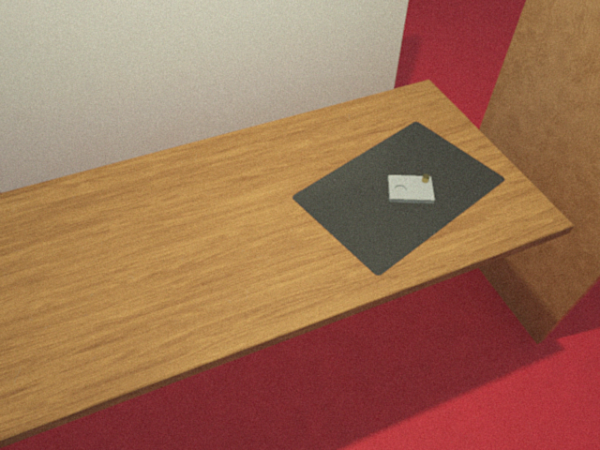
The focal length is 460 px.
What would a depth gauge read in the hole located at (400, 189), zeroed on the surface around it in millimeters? About 4 mm.
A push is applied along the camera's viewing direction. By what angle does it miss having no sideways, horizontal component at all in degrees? About 39 deg.
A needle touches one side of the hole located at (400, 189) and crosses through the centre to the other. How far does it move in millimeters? About 25 mm.
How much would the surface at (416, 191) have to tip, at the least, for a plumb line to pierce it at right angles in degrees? About 0 deg.
